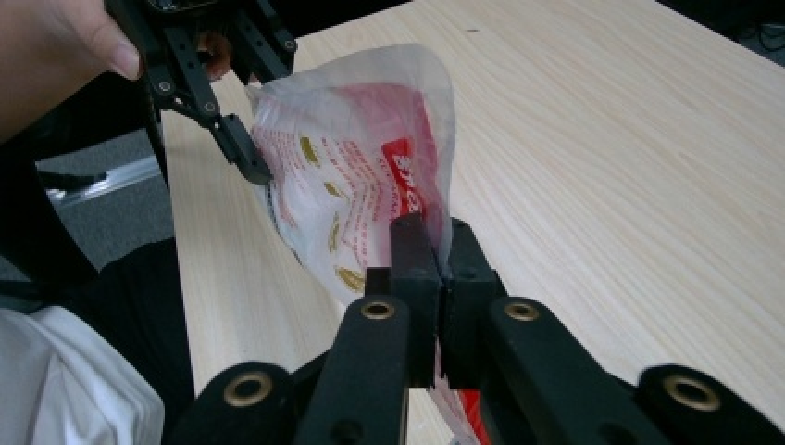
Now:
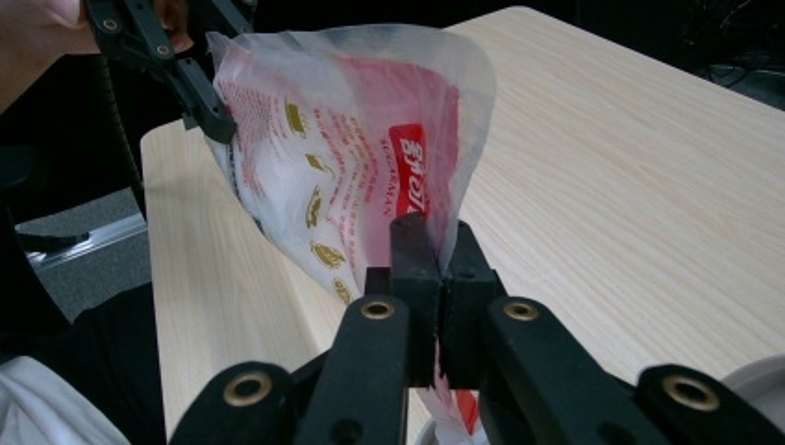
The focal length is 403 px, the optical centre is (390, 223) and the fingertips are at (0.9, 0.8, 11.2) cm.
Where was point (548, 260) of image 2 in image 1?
[574, 250]
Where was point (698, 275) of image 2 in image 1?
[727, 276]
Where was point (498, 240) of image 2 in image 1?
[525, 225]
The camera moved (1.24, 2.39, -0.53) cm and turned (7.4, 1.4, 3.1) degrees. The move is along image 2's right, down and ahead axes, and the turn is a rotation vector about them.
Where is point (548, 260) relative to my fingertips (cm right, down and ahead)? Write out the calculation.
In image 1: (574, 250)
Lens distortion: small
With the camera's turn undone = (574, 250) rotated by (-7.4, -1.4, -3.1) degrees = (568, 293)
Parallax in y = 293 − 260 = 33 px
Pixels from centre = 293 − 223 = 70 px
Depth = (focal length × move down − pixels from centre × move ahead) ÷ parallax = (403 × 2.39 − 70 × (-0.53)) ÷ 33 = (963.17 − (-37.1)) ÷ 33 = 1000.27 ÷ 33 = 30.3 cm
Right of the camera = (x − centre x) × depth ÷ focal length = (548 − 390) × 30.3 ÷ 403 = 11.9 cm
Down from the camera = (y − centre y) × depth ÷ focal length = (260 − 223) × 30.3 ÷ 403 = 2.8 cm
Offset = (right, down, depth) − fingertips = (11.9, 2.8, 30.3) − (0.9, 0.8, 11.2) = (11.0, 2.0, 19.1) cm
If I closed now, would that point be between the fingertips? no
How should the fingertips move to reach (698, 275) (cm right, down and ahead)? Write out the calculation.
In image 1: (727, 276)
Lens distortion: small
With the camera's turn undone = (727, 276) rotated by (-7.4, -1.4, -3.1) degrees = (722, 310)
Parallax in y = 310 − 275 = 35 px
Pixels from centre = 310 − 223 = 87 px
Depth = (focal length × move down − pixels from centre × move ahead) ÷ parallax = (403 × 2.39 − 87 × (-0.53)) ÷ 35 = (963.17 − (-46.11)) ÷ 35 = 1009.28 ÷ 35 = 28.8 cm
Right of the camera ≈ 22.3 cm
Down from the camera ≈ 3.8 cm
Offset = (right, down, depth) − fingertips = (22.3, 3.8, 28.8) − (0.9, 0.8, 11.2) = (21.4, 3.0, 17.6) cm
If I closed now, would that point be between the fingertips? no
